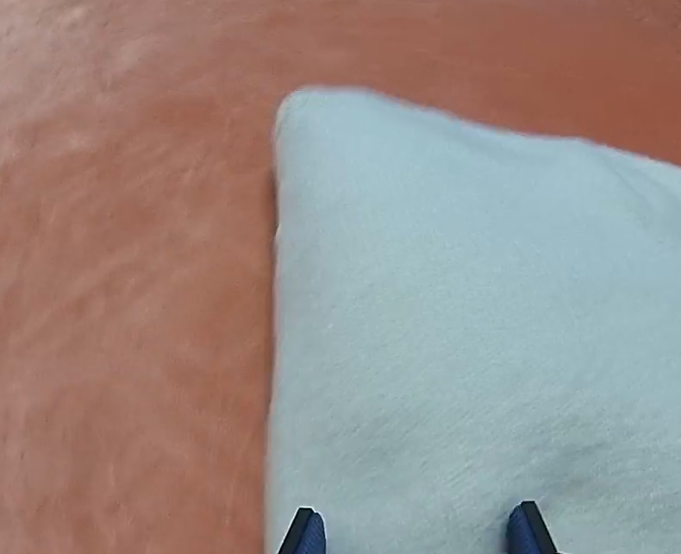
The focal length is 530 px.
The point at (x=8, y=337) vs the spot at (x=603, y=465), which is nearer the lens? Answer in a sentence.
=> Checking the point at (x=8, y=337) against the spot at (x=603, y=465), the one with less depth is the spot at (x=603, y=465).
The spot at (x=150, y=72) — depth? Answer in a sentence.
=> The picture puts the spot at (x=150, y=72) at a depth of 400 mm.
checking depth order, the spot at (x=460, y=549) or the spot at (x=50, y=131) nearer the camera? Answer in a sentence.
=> The spot at (x=460, y=549) and the spot at (x=50, y=131) differ in depth, and the closer of them is the spot at (x=460, y=549).
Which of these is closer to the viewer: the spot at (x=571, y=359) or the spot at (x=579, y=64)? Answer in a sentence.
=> Of the two, the spot at (x=571, y=359) and the spot at (x=579, y=64), the one nearest the camera is the spot at (x=571, y=359).
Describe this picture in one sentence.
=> A pale blue-grey piece of cloth lies on a reddish-brown surface, with the two dark tips of a gripper showing at the bottom edge.
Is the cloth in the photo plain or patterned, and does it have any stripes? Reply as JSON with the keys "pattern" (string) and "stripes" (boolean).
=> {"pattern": "plain", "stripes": false}
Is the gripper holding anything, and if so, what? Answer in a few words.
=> Nothing between its fingers.
